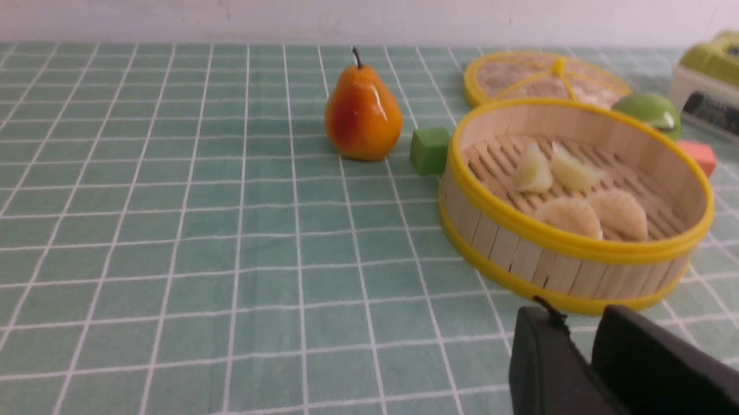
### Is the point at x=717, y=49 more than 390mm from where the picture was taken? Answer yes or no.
Yes

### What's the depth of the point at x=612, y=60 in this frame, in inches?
30.9

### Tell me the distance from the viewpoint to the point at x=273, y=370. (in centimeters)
34.4

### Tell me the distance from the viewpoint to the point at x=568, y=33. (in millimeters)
802

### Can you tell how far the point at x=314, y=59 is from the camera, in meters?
0.718

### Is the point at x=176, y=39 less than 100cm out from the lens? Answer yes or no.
Yes

